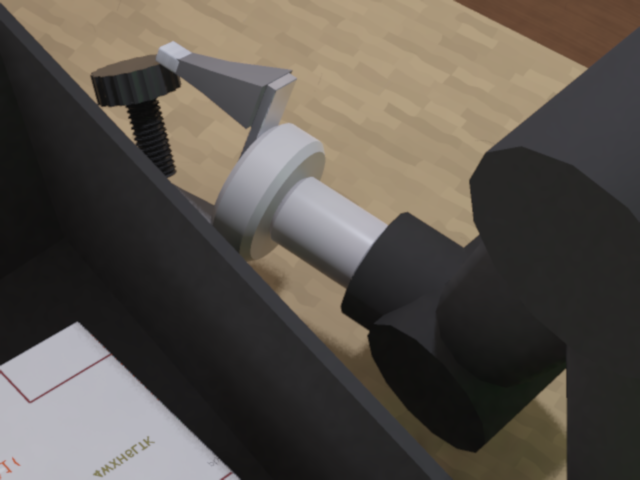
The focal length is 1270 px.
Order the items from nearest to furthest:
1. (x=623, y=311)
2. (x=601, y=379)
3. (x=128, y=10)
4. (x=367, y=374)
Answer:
(x=623, y=311) → (x=601, y=379) → (x=367, y=374) → (x=128, y=10)

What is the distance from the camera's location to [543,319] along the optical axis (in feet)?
1.31

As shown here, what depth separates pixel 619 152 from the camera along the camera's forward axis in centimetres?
33.7

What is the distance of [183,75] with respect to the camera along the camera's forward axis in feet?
2.23

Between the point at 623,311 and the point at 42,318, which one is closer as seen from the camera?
the point at 623,311

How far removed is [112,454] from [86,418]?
0.02 meters

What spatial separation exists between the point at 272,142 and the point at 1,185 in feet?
0.57

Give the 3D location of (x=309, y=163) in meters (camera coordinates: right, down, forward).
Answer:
(-0.006, -0.041, 0.678)

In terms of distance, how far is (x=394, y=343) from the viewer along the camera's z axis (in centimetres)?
63.9

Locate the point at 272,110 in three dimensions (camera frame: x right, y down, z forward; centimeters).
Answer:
(-2.5, -6.8, 66.4)

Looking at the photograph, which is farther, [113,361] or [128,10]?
[128,10]

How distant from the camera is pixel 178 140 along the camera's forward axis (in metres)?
0.85

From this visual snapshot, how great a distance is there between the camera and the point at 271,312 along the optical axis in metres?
0.53

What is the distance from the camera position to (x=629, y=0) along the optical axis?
6.467 feet

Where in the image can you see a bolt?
(141,101)

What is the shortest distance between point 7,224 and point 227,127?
172mm

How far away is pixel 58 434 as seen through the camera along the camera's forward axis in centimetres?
58.1

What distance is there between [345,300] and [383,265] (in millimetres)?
30
